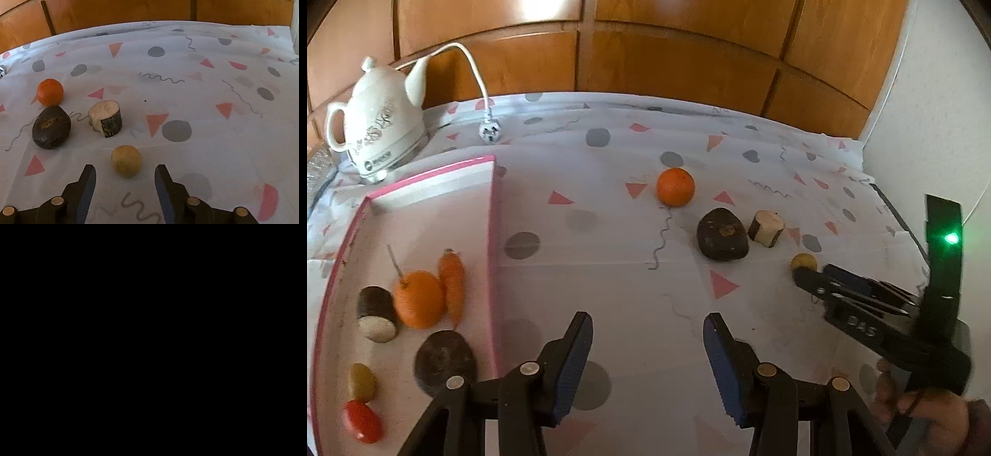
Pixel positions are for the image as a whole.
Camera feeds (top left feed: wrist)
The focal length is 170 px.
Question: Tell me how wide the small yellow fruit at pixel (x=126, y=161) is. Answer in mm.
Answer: ~24 mm.

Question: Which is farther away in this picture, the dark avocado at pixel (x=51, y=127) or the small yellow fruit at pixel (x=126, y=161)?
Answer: The dark avocado.

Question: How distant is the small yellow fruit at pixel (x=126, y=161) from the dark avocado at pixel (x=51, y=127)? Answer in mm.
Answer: ~85 mm.

